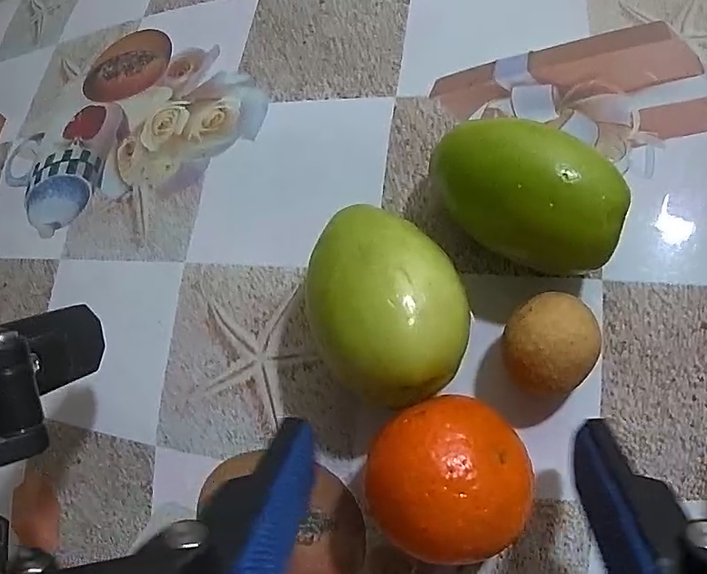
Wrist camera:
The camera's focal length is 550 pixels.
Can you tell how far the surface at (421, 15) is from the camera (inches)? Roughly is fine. Approximately 7 inches
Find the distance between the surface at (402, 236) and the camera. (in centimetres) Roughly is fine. Approximately 13 centimetres
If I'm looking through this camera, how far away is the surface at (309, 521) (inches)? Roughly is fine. Approximately 6 inches
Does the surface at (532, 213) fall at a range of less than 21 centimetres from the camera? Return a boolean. True
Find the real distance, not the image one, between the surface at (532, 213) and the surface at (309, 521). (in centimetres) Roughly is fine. Approximately 10 centimetres
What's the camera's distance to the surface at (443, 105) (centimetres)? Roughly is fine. Approximately 17 centimetres
